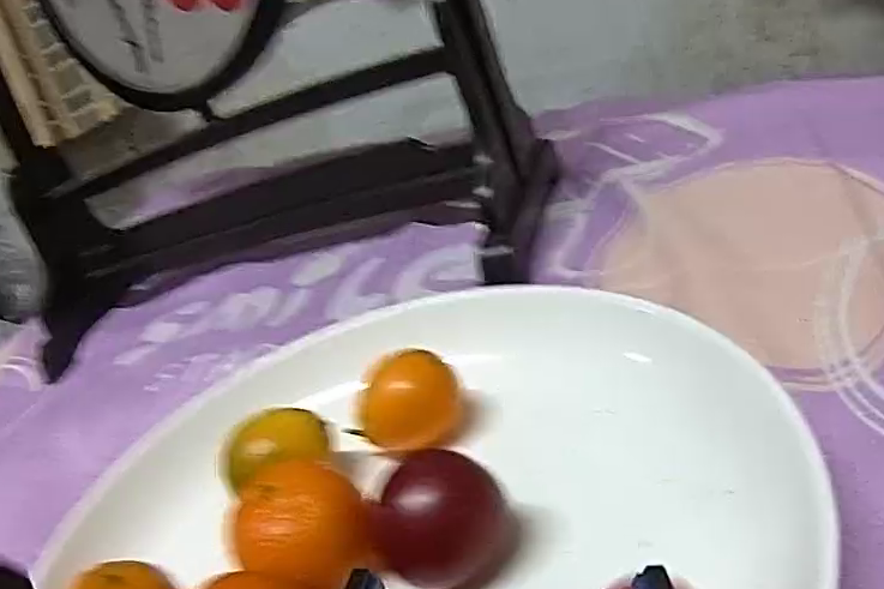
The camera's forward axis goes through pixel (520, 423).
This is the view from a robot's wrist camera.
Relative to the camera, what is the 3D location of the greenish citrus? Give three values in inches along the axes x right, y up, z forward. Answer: -3.1, -0.5, 9.2
